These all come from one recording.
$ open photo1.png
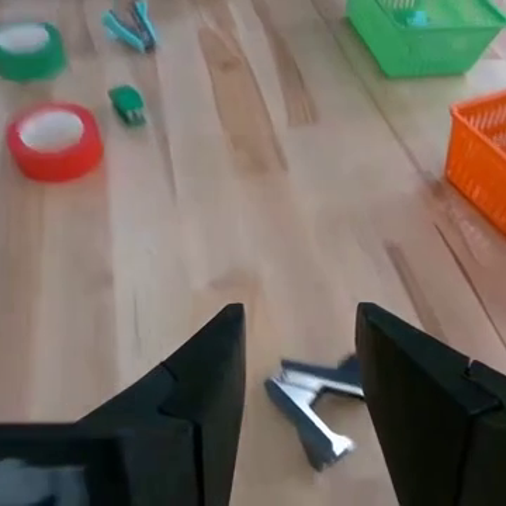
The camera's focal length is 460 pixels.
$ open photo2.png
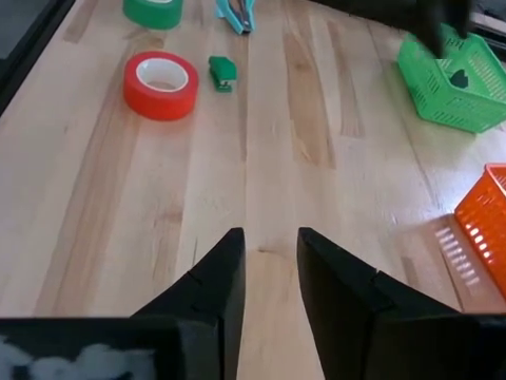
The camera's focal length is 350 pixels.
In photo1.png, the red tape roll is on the left.
